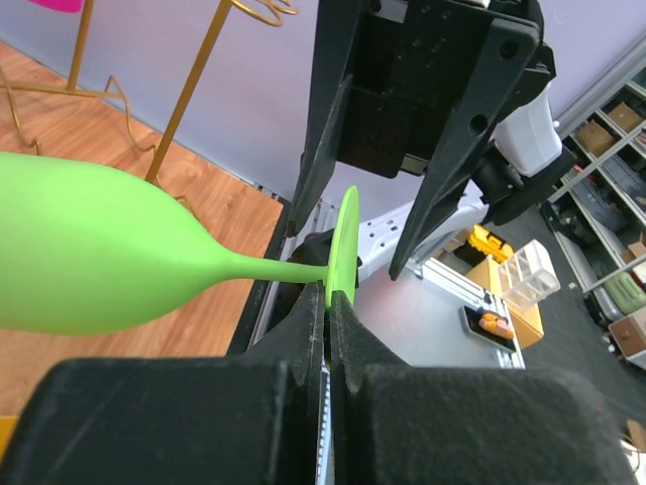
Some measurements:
**Question:** How far does the surface at (130, 264) lie from the point of view of this shot, in inches?
**Answer:** 5.8 in

**Question:** Tell me how far into the scene the bowl located at (92, 258) sits, measured from the camera. Give it in inches.
**Answer:** 5.6 in

**Question:** Depth reading at the surface at (233, 289), in inches?
**Answer:** 22.0 in

**Question:** Okay, how far behind the surface at (503, 393) does the surface at (621, 322) sit, in inches?
**Answer:** 133.2 in

**Question:** Find which of the surface at (57, 79) and the surface at (57, 203) lies farther from the camera.
**Answer:** The surface at (57, 79)

**Question:** How far from the camera would you say the surface at (555, 80) is, in inches?
**Answer:** 24.8 in

